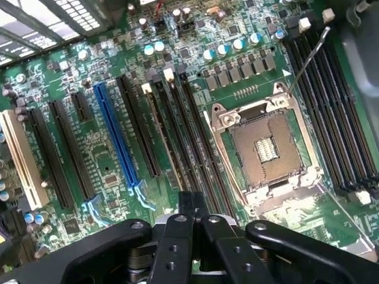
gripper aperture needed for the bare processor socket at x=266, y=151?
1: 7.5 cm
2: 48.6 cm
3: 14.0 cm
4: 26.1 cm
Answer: 1
